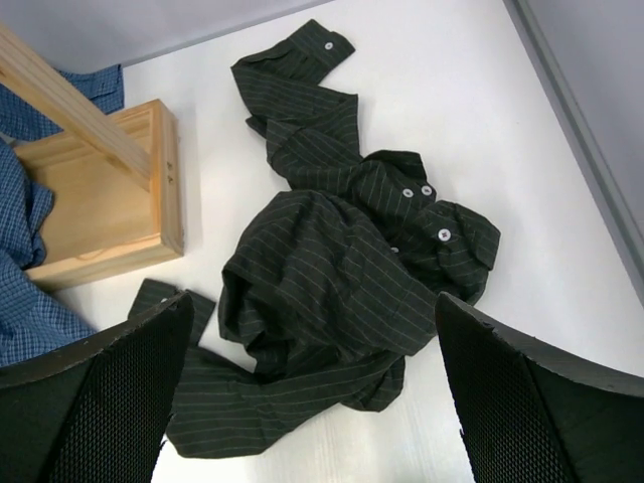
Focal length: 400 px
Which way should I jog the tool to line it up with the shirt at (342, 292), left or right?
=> right
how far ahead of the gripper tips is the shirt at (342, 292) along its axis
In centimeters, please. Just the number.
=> 11.5
